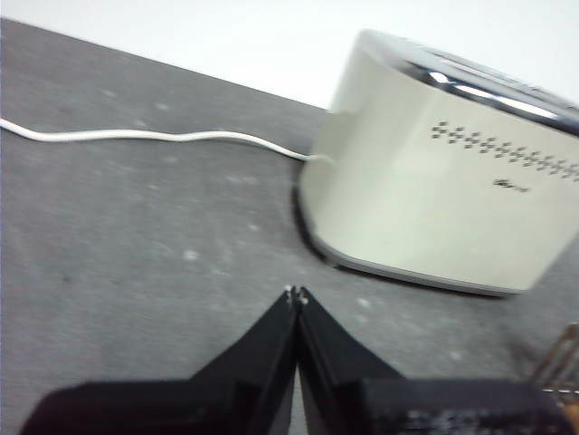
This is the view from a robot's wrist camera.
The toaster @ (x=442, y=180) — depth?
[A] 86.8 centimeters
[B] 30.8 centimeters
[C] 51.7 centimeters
B
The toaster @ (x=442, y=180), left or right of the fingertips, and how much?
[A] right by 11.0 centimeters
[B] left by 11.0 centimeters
A
